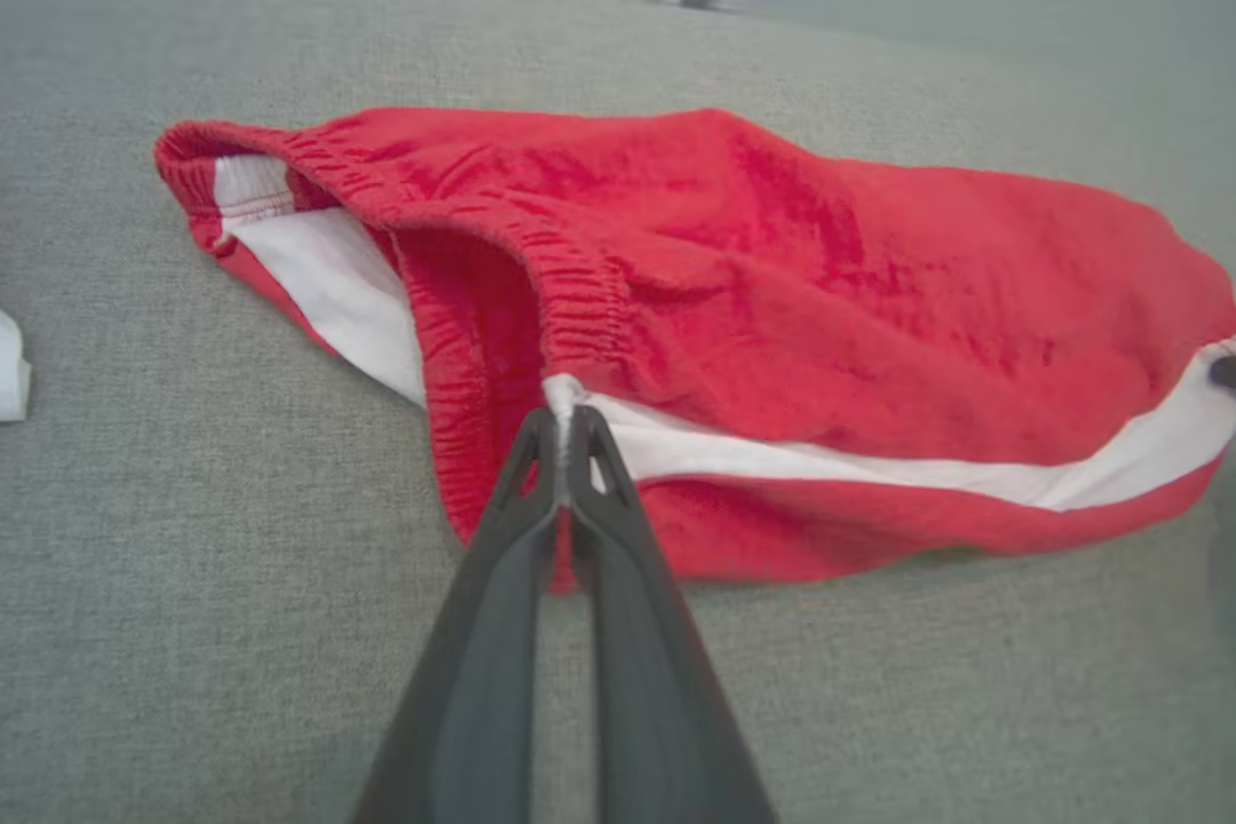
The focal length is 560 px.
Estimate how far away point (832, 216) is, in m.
0.179
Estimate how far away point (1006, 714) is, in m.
0.161
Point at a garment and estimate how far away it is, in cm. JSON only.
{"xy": [889, 350], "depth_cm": 16.0}
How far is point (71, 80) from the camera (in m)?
0.210
